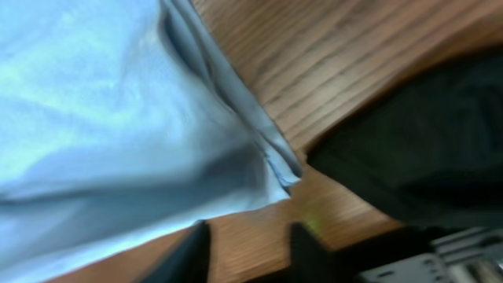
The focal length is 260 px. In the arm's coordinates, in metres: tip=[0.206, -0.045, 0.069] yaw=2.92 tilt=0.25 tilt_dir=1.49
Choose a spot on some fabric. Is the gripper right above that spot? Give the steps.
Fabric: at (145, 150)
Going straight down, the gripper lands at: (245, 117)
Gap right in the picture ≈ -0.068 m
Gap up in the picture ≈ -0.026 m
Picture right, in the arm's axes = (cos(yaw), sin(yaw)) = (cos(2.92), sin(2.92)) = (-0.976, 0.220)
Picture up, in the arm's axes = (-sin(yaw), cos(yaw)) = (-0.220, -0.976)
Move = gap right × picture right + gap up × picture up = -0.068 × (-0.976, 0.220) + (-0.026) × (-0.220, -0.976) = (0.072, 0.010) m
Goal = tip + move = (0.206, -0.045) + (0.072, 0.010) = (0.278, -0.035) m
Distance to move = √(0.072² + 0.010²) = 0.073 m
Lined up (within 0.02 m)? 0.073 ≥ 0.02, so no
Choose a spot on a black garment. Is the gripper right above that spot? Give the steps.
Black garment: at (413, 152)
Going straight down, the gripper lands at: (245, 117)
Gap right in the picture ≈ 0.110 m
Gap up in the picture ≈ -0.025 m
Picture right, in the arm's axes = (cos(yaw), sin(yaw)) = (cos(2.92), sin(2.92)) = (-0.976, 0.220)
Picture up, in the arm's axes = (-sin(yaw), cos(yaw)) = (-0.220, -0.976)
Move = gap right × picture right + gap up × picture up = 0.110 × (-0.976, 0.220) + (-0.025) × (-0.220, -0.976) = (-0.102, 0.049) m
Goal = tip + move = (0.206, -0.045) + (-0.102, 0.049) = (0.104, 0.004) m
Distance to move = √((-0.102)² + 0.049²) = 0.113 m
Lined up (within 0.02 m)? 0.113 ≥ 0.02, so no
